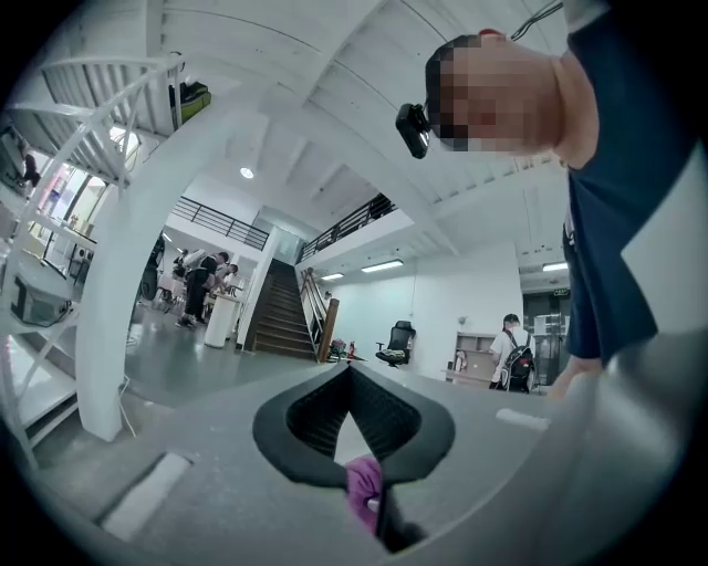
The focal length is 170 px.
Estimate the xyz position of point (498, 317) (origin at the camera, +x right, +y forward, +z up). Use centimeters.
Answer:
(222.3, 204.1, -54.3)

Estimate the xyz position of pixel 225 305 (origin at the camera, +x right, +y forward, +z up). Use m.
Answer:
(-1.813, 2.015, -0.331)

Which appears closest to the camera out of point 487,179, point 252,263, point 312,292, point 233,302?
point 487,179

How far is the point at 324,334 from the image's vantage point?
10.565 feet

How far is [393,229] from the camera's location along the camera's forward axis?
8.619 ft

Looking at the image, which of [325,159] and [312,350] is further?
[325,159]

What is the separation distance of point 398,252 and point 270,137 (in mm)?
5465

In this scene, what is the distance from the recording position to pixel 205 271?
235.5 cm

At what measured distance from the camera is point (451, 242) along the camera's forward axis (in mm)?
2544

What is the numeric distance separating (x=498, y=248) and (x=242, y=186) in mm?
8383

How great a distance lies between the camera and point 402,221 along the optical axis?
249.5cm

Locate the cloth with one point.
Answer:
[362, 493]

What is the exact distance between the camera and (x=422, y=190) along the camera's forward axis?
1.945 m

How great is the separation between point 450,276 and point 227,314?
3.813 metres

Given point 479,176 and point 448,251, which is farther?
point 448,251

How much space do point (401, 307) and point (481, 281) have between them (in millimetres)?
1729

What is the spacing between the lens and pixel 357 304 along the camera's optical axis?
4.758m

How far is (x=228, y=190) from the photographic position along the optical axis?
5285 millimetres
